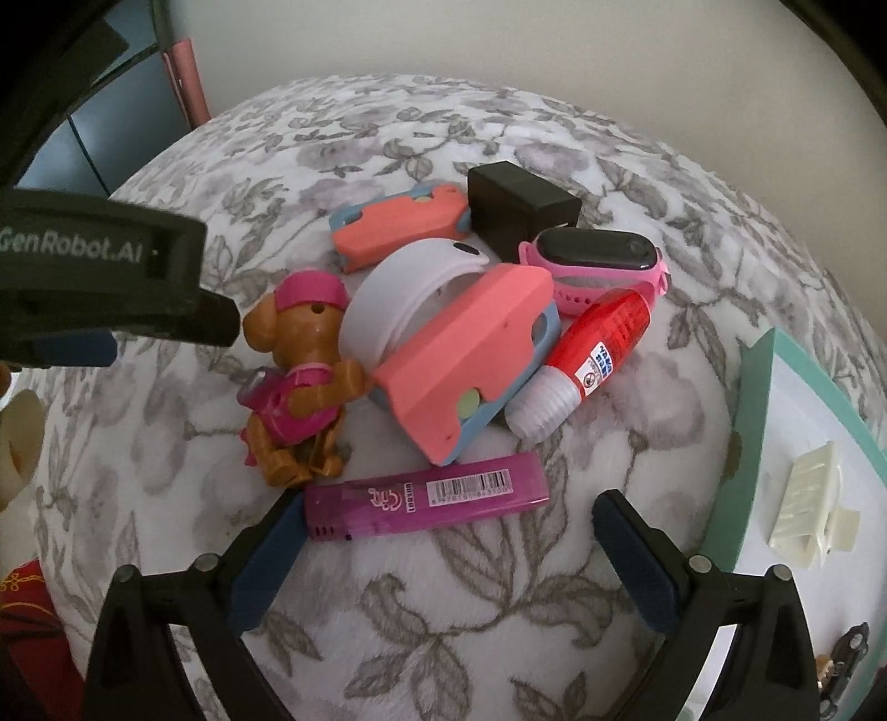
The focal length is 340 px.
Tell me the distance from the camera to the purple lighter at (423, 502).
That's 3.9 inches.

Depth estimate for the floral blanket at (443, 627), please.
The floral blanket at (443, 627) sits about 3.6 inches away.

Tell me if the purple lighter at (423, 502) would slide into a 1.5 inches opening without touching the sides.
yes

